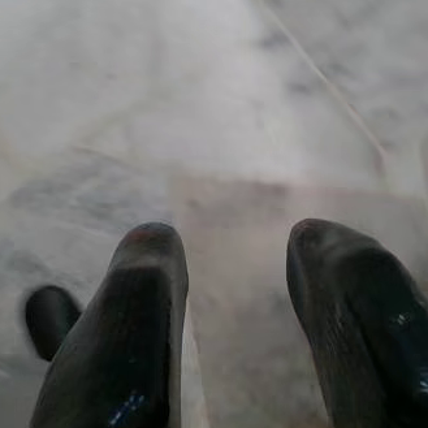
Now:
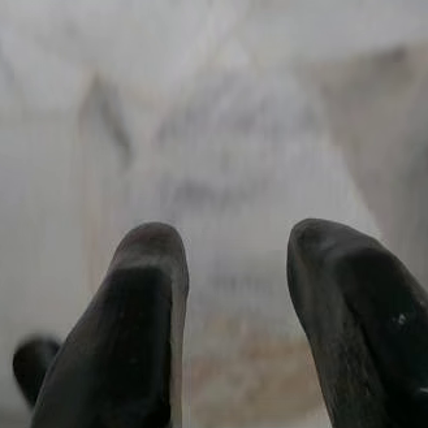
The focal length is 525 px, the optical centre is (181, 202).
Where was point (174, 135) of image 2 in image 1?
[28, 203]
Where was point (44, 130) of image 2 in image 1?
out of view
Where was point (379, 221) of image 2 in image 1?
[200, 351]
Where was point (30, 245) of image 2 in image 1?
out of view
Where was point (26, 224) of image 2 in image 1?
out of view
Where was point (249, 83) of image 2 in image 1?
[118, 174]
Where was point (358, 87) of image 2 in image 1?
[226, 211]
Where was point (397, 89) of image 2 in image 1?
[264, 224]
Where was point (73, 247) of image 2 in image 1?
out of view
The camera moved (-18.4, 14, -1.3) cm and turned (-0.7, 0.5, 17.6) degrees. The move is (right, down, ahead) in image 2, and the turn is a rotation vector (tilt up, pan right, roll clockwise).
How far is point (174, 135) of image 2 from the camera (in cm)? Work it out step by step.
Match in image 1: (28, 203)
Lens distortion: small
Corrected for the turn = (28, 203) rotated by (0.7, -0.5, -17.6) degrees = (30, 244)
Parallax in x = 30 − 174 = -144 px
Pixels from centre = 30 − 181 = -151 px
Depth = (focal length × move right − pixels from centre × move ahead) / parallax = (525 × (-18.4) − (-151) × (-1.3)) / (-144) = (-9660 − 196.3) / (-144) = -9856.3 / (-144) = 68.4 cm
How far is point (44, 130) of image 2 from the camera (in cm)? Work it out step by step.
Match in image 1: out of view, so can't triangulate
Depth ≈ 67.6 cm
